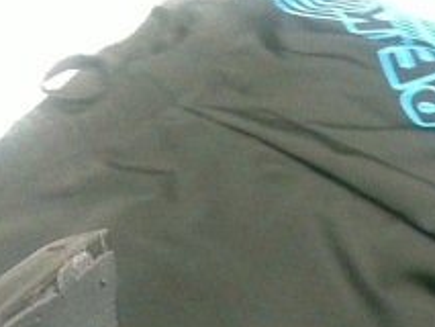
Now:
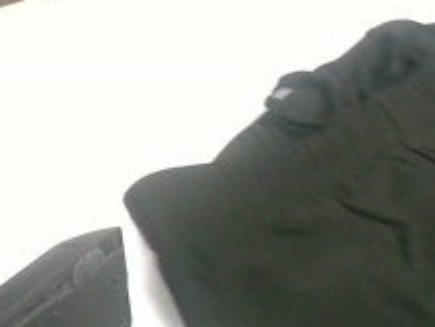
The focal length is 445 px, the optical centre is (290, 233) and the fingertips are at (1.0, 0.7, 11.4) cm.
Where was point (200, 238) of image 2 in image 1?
out of view
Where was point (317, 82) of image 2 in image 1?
[97, 62]
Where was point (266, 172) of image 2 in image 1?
[39, 148]
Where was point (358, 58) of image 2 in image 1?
[141, 35]
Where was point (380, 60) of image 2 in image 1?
[158, 33]
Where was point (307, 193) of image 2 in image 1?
[75, 159]
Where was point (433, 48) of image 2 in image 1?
[209, 15]
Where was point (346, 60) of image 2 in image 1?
[131, 39]
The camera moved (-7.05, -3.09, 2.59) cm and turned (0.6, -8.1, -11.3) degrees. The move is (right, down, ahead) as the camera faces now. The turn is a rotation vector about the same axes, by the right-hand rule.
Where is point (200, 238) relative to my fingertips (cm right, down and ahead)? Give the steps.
In image 1: out of view, so can't triangulate
Estimated depth ≈ 18.0 cm
Right of the camera = (x − centre x) × depth ÷ focal length = (200 − 290) × 18.0 ÷ 445 = -3.6 cm
Down from the camera = (y − centre y) × depth ÷ focal length = (238 − 233) × 18.0 ÷ 445 = 0.2 cm
From the fingertips = (right, down, depth) − fingertips = (-3.6, 0.2, 18.0) − (1.0, 0.7, 11.4) = (-4.6, -0.5, 6.6) cm
Is that point where the fingertips would close? no
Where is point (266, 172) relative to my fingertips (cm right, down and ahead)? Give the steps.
In image 1: (39, 148)
Lens distortion: small
Corrected for the turn = (39, 148) rotated by (-0.6, 8.1, 11.3) degrees = (135, 119)
Disparity in x = 135 − 266 = -131 px
Pixels from centre = 135 − 290 = -155 px
Depth = (focal length × move right − pixels from centre × move ahead) ÷ disparity = (445 × (-7.05) − (-155) × 2.59) ÷ (-131) = (-3137.25 − (-401.45)) ÷ (-131) = -2735.8 ÷ (-131) = 20.9 cm
Right of the camera = (x − centre x) × depth ÷ focal length = (266 − 290) × 20.9 ÷ 445 = -1.1 cm
Down from the camera = (y − centre y) × depth ÷ focal length = (172 − 233) × 20.9 ÷ 445 = -2.9 cm
From the fingertips = (right, down, depth) − fingertips = (-1.1, -2.9, 20.9) − (1.0, 0.7, 11.4) = (-2.1, -3.6, 9.5) cm
Is that point where the fingertips would close? no
